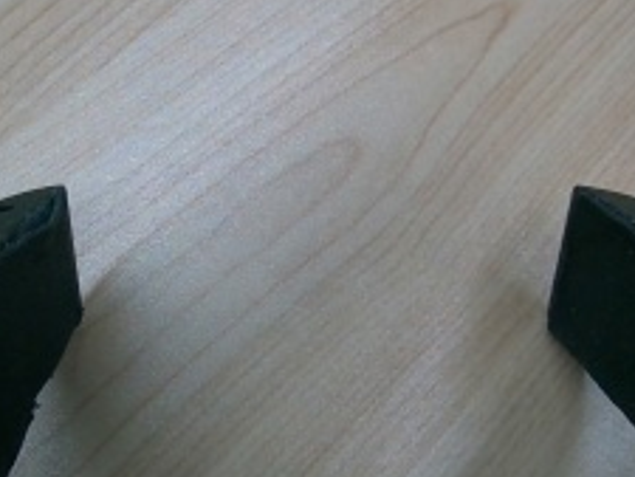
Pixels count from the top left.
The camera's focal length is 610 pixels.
Taking depth into account, point column 427, row 345 and point column 26, row 43 are 10 centimetres apart.
The photo places point column 427, row 345 at a depth of 10 centimetres.
From the look of it, point column 213, row 66 is 12 centimetres from the camera.
Between point column 26, row 43 and point column 114, row 325, the one closer to the camera is point column 114, row 325.
The depth at point column 221, row 376 is 10 centimetres.
The depth at point column 396, row 311 is 10 centimetres.
Relative to the camera, point column 97, row 303 sits at a depth of 10 centimetres.
